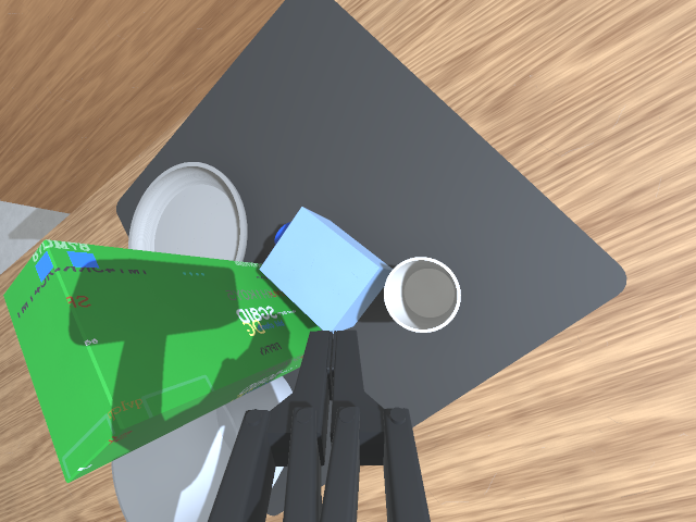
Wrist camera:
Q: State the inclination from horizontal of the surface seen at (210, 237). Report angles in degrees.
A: 0°.
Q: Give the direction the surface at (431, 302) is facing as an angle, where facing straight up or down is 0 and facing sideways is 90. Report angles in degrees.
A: 0°.
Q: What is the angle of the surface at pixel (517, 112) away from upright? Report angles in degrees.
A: 90°.
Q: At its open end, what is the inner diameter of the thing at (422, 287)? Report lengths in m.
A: 0.045 m.
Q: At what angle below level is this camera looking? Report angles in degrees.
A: 69°.
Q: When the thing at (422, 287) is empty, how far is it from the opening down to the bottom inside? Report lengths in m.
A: 0.052 m.
